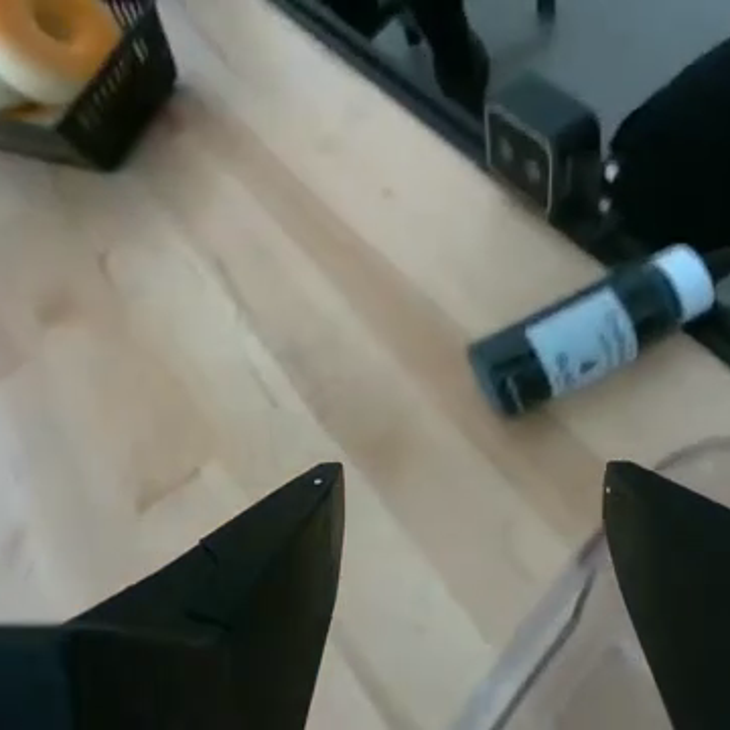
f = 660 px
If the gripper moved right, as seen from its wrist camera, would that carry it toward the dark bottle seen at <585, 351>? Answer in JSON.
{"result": "yes"}
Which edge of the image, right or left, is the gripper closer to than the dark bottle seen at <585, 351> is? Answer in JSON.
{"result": "left"}
